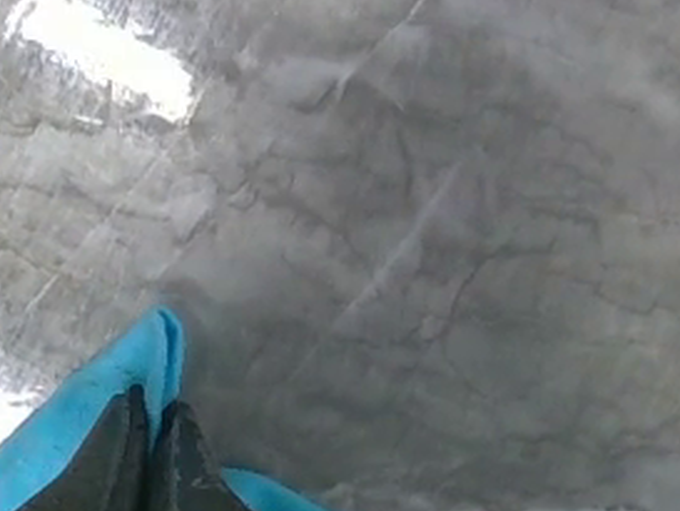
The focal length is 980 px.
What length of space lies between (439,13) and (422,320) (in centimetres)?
4.5

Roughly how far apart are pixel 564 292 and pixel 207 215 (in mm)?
54

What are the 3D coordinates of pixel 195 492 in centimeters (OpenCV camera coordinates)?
(-1.5, 2.5, 10.2)

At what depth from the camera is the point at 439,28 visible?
0.472 ft

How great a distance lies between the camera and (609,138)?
14.8 centimetres

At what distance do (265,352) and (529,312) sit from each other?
0.131 ft

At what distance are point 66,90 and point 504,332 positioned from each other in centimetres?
7.5

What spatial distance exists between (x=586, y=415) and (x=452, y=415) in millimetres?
20

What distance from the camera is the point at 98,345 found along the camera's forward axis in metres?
0.148

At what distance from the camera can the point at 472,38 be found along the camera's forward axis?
0.474ft

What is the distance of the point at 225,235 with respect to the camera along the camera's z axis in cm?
14.6

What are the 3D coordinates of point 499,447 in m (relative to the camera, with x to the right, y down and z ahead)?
(0.024, 0.030, 0.154)

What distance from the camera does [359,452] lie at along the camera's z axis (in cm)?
15.3

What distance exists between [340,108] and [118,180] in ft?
0.113

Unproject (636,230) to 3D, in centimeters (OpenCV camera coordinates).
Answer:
(4.3, -0.3, 15.0)

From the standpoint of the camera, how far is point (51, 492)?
3.93 inches

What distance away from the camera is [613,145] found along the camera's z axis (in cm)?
14.8

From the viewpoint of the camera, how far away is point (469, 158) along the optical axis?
14.7 centimetres
